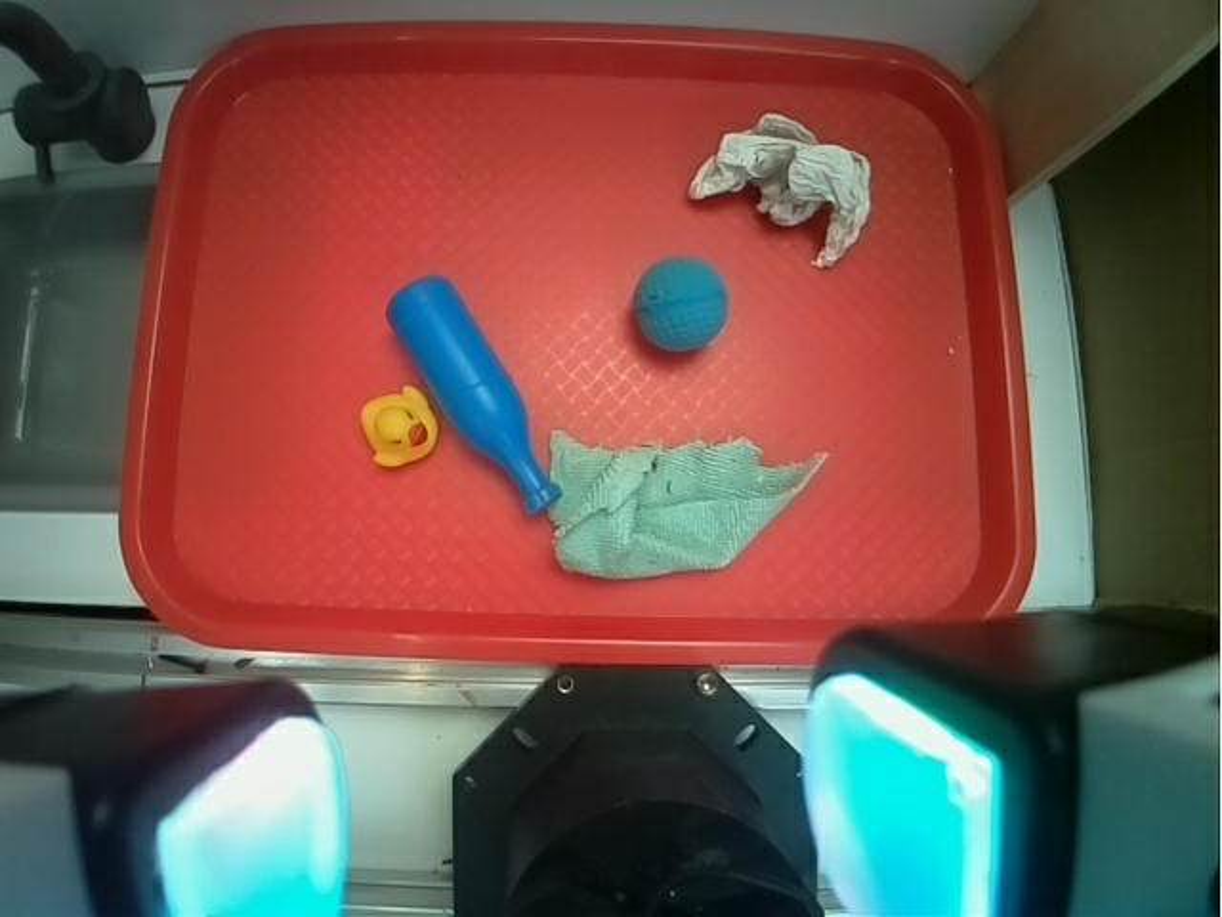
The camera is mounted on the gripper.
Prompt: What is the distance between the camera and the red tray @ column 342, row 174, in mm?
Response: 302

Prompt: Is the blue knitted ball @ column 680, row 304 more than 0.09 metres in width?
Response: No.

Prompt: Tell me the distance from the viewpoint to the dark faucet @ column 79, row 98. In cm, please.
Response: 27.0

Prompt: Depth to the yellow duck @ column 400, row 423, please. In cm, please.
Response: 28.2

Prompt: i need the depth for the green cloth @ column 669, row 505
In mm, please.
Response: 279

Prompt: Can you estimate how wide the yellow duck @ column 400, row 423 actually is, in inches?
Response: 1.3

